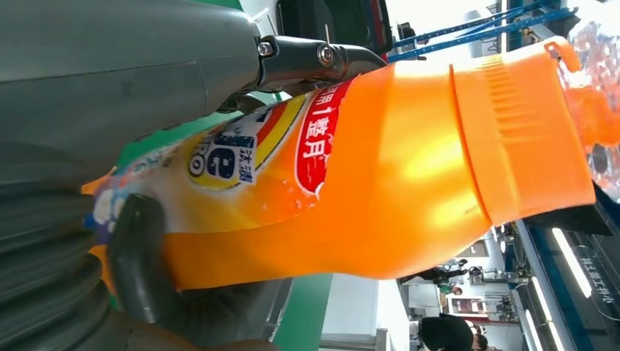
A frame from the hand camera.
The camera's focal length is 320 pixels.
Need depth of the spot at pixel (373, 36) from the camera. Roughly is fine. 6 feet
